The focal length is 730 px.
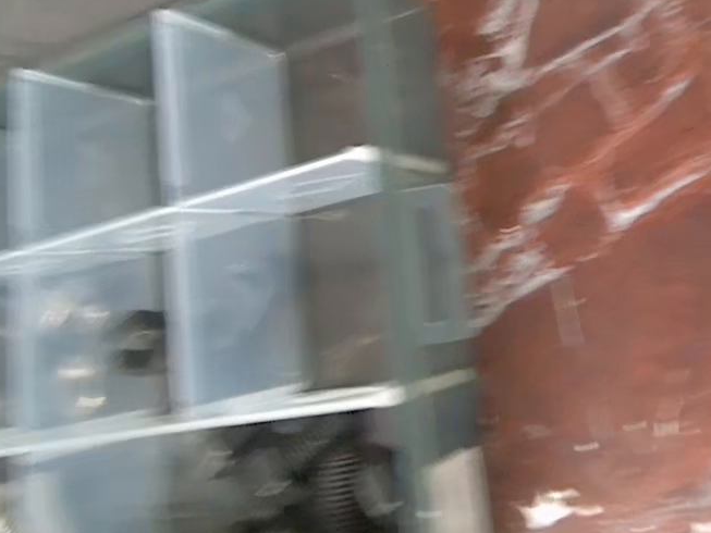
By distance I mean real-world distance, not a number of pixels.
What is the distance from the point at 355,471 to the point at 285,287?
2.60 inches

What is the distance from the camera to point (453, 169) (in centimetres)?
26.5

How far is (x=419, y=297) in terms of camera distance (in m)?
0.231

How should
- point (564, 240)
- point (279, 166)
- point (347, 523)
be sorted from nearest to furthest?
point (564, 240), point (347, 523), point (279, 166)

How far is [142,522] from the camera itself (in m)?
0.333

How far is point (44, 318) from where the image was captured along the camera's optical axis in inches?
12.54

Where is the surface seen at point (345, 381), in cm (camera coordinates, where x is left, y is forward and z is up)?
(0.0, 28.7, -3.8)

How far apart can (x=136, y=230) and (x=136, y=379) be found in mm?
74

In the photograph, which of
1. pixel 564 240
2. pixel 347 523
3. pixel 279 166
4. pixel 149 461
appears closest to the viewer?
pixel 564 240

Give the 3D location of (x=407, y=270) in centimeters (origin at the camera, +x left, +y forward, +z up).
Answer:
(-1.7, 22.9, -0.1)

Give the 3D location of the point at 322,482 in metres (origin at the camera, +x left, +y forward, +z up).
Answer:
(0.007, 0.282, -0.068)

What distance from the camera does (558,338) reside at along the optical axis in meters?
0.241

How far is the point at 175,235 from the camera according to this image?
0.268 metres

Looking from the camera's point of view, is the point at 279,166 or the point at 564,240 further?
the point at 279,166

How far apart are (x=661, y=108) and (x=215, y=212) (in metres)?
0.146

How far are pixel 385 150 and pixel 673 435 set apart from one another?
120mm

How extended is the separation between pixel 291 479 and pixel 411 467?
3.13 inches

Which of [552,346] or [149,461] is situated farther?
[149,461]

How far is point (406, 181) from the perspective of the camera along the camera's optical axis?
0.766 feet

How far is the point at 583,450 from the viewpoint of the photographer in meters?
0.236

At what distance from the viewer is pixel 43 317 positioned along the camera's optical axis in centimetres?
31.8

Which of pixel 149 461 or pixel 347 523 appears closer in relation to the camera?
pixel 347 523

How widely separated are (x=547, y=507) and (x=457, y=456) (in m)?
0.034
